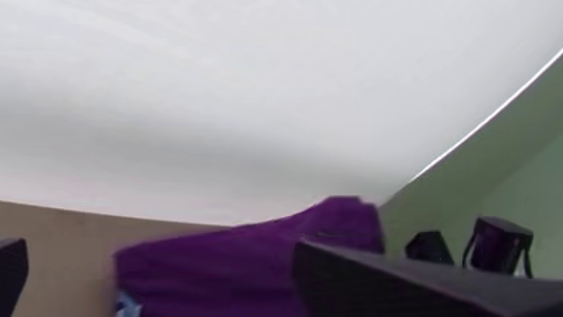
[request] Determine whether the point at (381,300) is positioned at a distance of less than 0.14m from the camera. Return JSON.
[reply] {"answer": true}
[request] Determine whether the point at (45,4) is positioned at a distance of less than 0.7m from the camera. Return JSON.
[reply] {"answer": true}
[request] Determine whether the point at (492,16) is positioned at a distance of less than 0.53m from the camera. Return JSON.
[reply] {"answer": false}
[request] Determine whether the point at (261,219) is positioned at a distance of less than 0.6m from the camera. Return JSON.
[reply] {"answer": false}
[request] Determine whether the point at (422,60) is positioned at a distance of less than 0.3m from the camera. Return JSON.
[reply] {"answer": false}
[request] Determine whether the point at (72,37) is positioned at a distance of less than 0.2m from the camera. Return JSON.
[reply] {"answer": false}
